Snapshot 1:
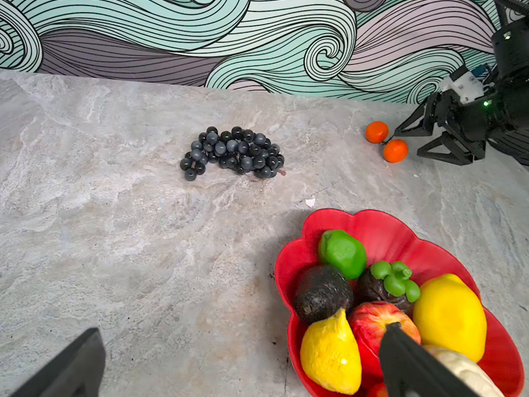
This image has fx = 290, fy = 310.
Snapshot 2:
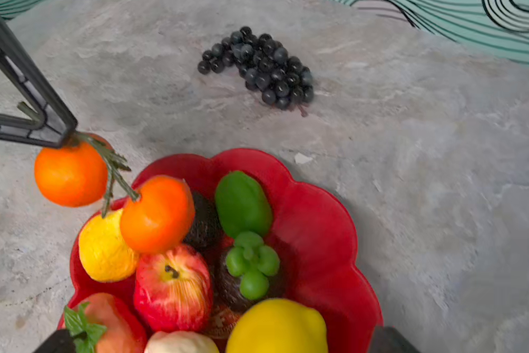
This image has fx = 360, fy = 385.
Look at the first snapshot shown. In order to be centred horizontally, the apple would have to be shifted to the left.
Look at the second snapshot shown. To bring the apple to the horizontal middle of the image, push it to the right.
